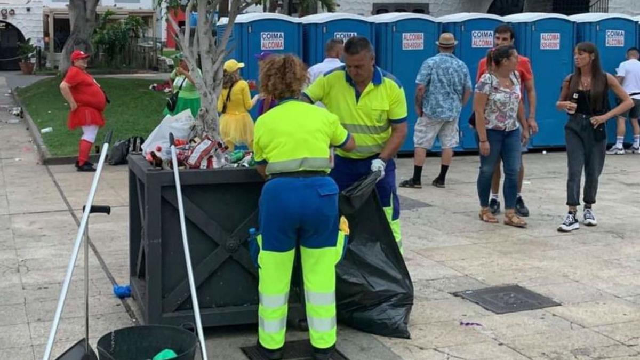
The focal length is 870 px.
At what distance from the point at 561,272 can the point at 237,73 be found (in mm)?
4889

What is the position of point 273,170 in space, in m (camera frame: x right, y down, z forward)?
(-0.25, -0.05, 4.72)

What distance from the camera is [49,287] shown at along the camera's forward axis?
254 inches

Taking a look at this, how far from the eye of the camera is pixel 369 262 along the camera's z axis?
5.42 meters

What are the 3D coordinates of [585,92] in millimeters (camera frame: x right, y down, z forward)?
(2456, -815, 8008)

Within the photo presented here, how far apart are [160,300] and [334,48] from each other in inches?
215

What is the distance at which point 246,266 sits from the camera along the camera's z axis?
5.35 meters

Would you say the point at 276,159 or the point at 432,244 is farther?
the point at 432,244

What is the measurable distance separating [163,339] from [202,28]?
6.79m

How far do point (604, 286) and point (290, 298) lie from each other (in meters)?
2.47

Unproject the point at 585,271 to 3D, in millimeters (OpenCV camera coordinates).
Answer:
(2081, 720, 6785)

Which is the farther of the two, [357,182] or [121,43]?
[121,43]

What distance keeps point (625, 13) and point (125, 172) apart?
12768 mm

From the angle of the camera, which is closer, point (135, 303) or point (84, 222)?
point (84, 222)

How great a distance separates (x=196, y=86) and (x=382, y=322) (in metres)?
5.51

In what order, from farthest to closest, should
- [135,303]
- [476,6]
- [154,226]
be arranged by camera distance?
[476,6], [135,303], [154,226]

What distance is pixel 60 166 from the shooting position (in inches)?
498

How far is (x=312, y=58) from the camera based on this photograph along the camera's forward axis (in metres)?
12.7

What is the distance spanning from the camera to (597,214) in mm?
9016

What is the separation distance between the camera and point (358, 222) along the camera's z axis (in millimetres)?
5457

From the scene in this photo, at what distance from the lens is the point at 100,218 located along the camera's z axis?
29.2 ft

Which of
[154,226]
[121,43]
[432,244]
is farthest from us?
[121,43]

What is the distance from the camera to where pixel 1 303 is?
19.9 feet
